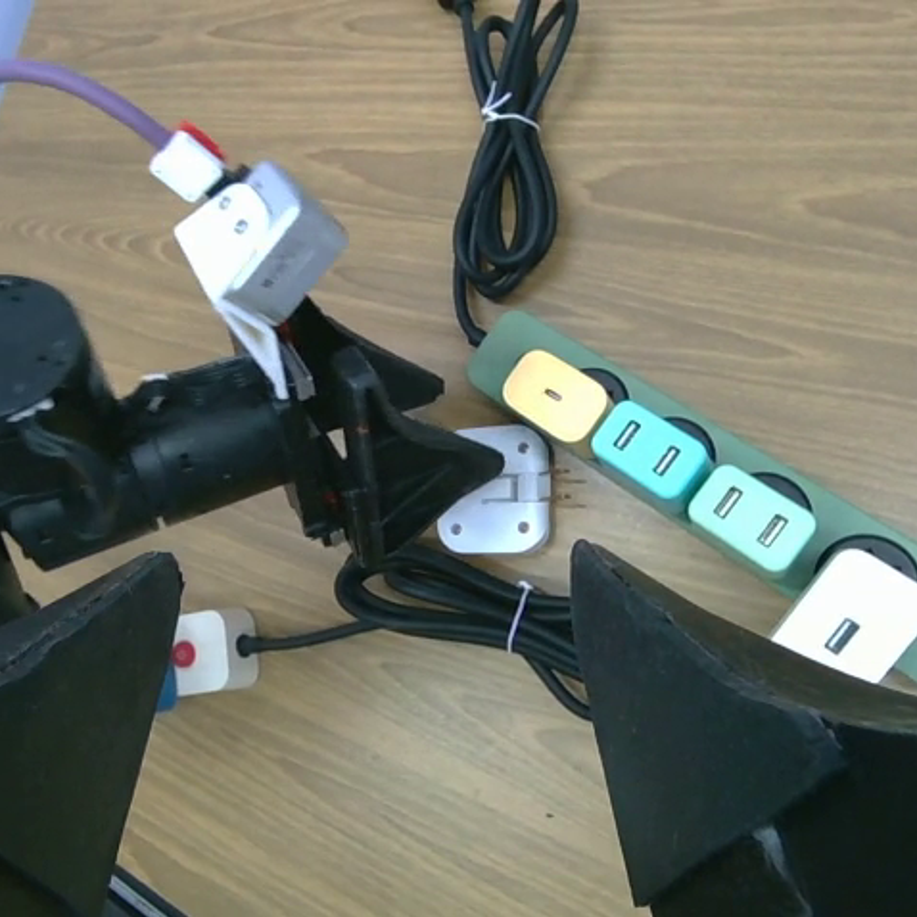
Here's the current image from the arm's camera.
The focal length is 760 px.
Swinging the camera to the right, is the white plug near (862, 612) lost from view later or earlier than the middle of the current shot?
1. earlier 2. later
2
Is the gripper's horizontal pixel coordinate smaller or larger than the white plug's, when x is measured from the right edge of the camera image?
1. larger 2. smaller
1
